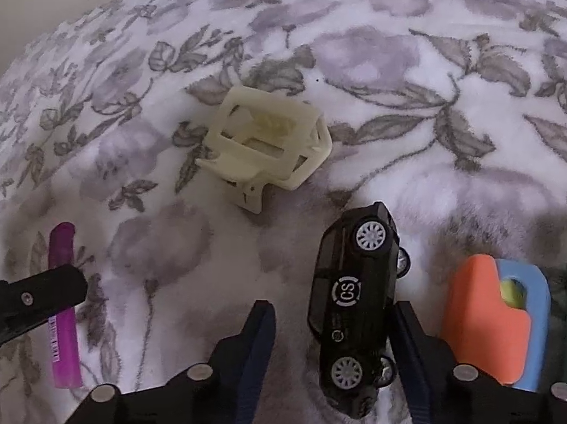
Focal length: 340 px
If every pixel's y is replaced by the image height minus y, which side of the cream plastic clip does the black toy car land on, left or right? right
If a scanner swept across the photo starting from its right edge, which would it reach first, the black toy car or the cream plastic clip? the black toy car
